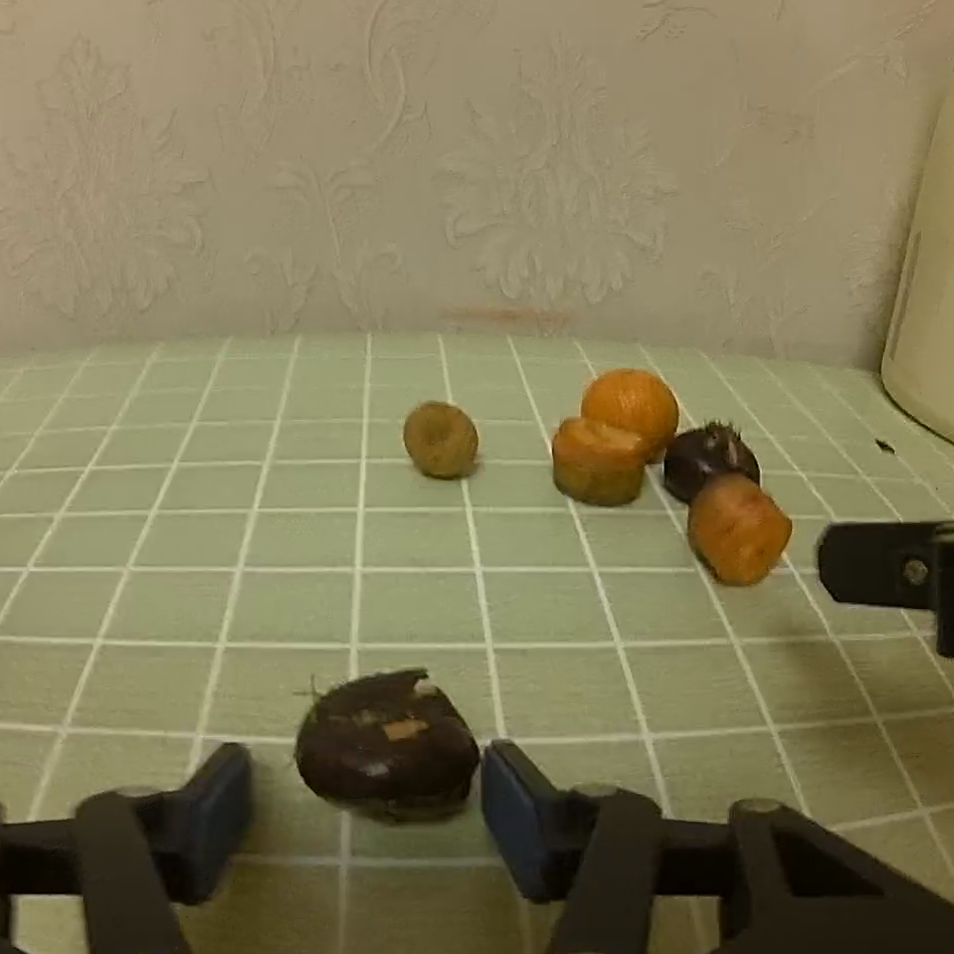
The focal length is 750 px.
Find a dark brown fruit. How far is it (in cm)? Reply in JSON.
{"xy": [386, 747], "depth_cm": 14.6}
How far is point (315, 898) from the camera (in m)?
0.147
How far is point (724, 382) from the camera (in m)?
0.359
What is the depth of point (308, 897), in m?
0.148
